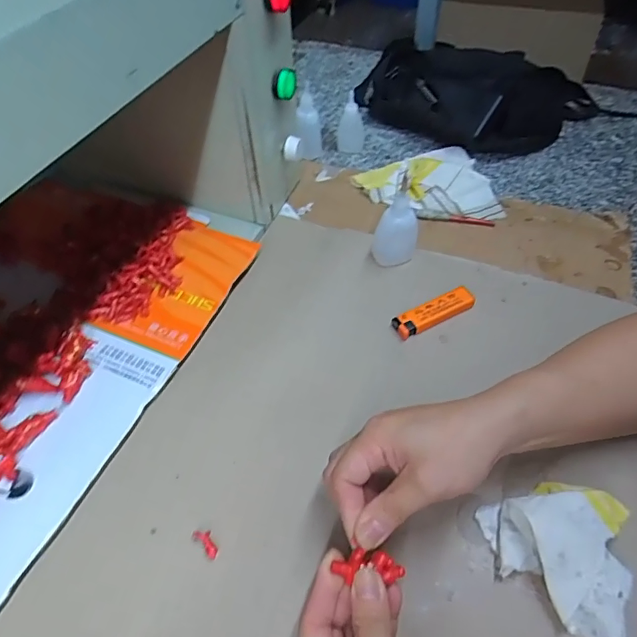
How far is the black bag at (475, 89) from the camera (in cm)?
67.9
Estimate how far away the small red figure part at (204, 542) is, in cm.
34.2
